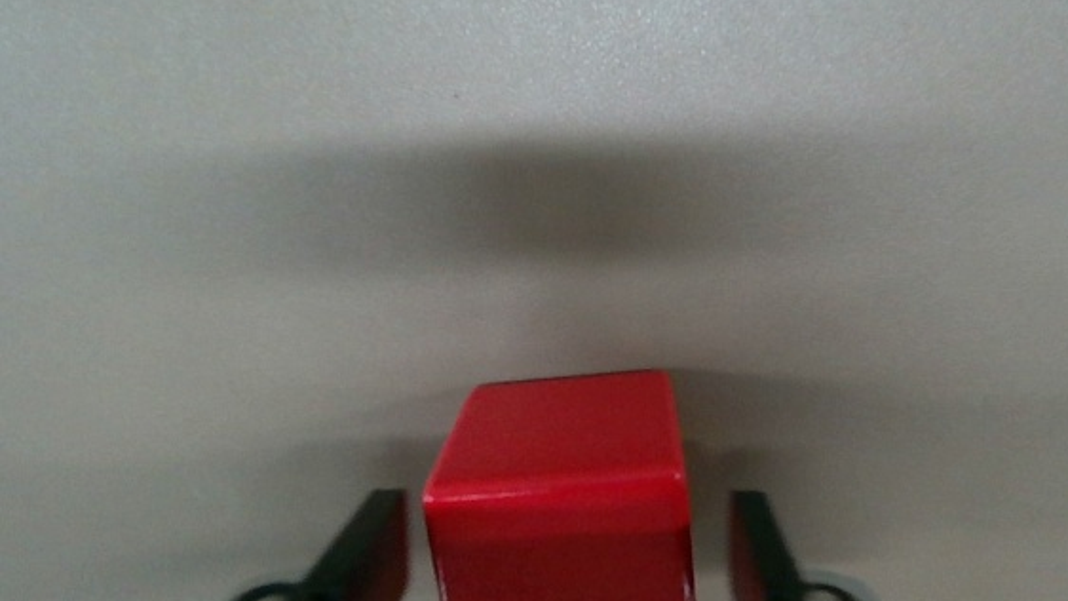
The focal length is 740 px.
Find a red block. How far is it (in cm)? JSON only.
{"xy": [555, 501], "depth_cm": 12.5}
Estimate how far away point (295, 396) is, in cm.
17.2
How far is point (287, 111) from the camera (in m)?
0.16
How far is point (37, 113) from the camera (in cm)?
15.7
